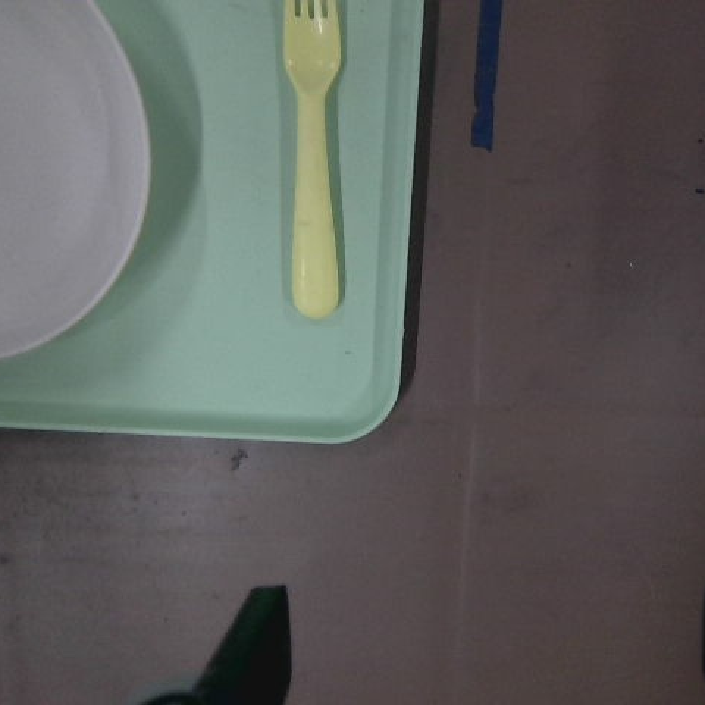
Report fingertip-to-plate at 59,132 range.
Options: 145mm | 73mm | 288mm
288mm
